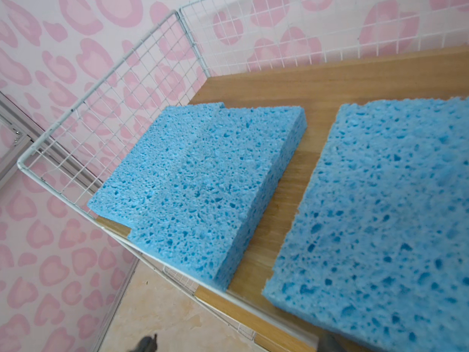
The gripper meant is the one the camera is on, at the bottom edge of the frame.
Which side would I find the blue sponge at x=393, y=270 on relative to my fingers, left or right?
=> right
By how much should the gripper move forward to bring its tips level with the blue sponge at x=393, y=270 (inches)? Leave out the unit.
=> 0.4
